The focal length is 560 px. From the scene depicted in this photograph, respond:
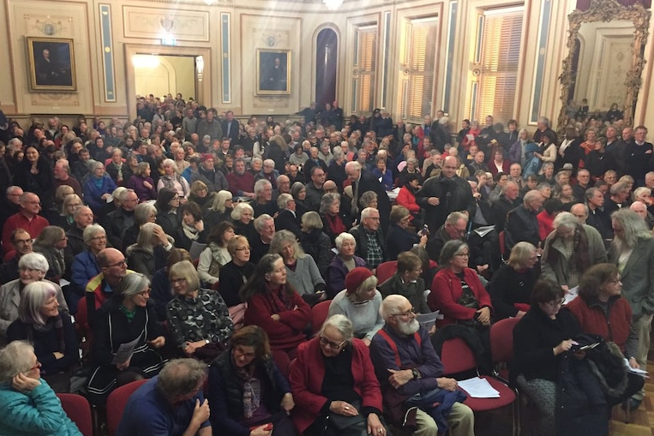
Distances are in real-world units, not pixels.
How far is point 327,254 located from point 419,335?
177cm

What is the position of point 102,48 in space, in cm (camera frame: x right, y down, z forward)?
(-596, -451, 1479)

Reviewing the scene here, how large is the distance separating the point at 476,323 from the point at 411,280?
0.60 meters

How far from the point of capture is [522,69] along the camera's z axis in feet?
36.4

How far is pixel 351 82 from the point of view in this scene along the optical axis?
16.5m

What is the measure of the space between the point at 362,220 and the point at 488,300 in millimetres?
1555

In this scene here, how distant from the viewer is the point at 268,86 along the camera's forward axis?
56.0 feet

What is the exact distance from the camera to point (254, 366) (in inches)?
129

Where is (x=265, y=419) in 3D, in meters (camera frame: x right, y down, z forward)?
(-0.37, 1.20, 3.32)

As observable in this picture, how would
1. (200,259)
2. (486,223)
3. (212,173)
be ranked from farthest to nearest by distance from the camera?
(212,173) > (486,223) > (200,259)

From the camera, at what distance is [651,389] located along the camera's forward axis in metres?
4.90

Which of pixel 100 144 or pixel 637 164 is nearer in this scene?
pixel 637 164

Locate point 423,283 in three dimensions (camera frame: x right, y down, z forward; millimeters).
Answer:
(766, 528, 4513)

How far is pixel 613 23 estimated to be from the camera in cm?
965

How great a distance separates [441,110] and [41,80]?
10037 mm

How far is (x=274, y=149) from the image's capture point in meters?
10.9

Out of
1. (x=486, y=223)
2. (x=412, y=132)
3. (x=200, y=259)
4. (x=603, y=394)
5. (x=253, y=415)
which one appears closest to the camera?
(x=253, y=415)

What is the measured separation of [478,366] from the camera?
4160mm

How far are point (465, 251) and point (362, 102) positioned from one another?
12370 mm

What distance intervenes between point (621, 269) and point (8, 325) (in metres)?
4.89

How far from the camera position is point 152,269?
4.82m

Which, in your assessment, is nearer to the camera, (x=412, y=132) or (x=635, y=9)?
(x=635, y=9)
